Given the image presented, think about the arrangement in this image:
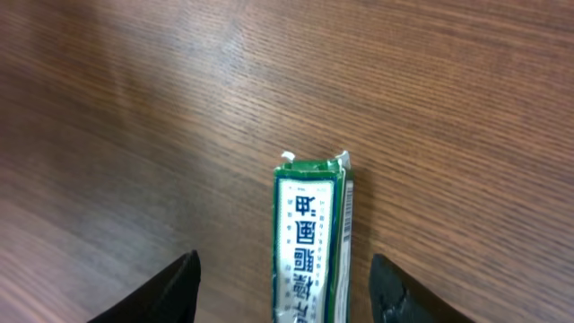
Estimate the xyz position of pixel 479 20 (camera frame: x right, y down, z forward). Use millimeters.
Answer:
(92, -66, 135)

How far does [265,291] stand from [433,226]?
90 millimetres

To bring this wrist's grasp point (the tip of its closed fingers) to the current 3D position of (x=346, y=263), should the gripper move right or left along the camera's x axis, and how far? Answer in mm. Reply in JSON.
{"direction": "right", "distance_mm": 29}

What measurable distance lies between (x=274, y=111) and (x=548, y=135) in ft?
0.412

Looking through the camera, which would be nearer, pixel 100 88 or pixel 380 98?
pixel 380 98

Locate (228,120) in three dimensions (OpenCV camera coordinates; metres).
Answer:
(-0.031, -0.022, 0.163)

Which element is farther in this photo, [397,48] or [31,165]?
[31,165]

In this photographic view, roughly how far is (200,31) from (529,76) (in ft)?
0.553

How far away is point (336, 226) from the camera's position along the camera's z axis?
0.110m

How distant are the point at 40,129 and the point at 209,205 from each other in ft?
0.446

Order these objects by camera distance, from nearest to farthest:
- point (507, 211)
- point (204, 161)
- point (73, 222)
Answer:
point (507, 211), point (204, 161), point (73, 222)

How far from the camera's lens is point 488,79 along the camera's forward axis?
13.3 centimetres

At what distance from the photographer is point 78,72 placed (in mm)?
190

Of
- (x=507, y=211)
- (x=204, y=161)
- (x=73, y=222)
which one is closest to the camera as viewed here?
(x=507, y=211)

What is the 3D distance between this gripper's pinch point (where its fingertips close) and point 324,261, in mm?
22

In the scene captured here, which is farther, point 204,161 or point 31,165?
point 31,165

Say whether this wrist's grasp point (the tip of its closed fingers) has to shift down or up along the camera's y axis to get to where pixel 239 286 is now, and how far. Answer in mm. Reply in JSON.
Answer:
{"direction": "down", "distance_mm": 33}

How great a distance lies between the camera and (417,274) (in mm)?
136

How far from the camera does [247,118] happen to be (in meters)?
0.160

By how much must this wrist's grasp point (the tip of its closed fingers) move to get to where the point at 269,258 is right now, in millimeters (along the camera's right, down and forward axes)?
(-8, 17, 59)

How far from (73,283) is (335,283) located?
0.564 ft

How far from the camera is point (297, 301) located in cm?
11.3

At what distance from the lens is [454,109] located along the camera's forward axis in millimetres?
136

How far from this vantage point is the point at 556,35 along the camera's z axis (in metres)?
0.128

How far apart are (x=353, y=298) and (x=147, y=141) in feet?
0.475

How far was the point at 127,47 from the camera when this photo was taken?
0.182 m

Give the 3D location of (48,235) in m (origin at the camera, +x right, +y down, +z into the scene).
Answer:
(-0.156, 0.049, 0.190)
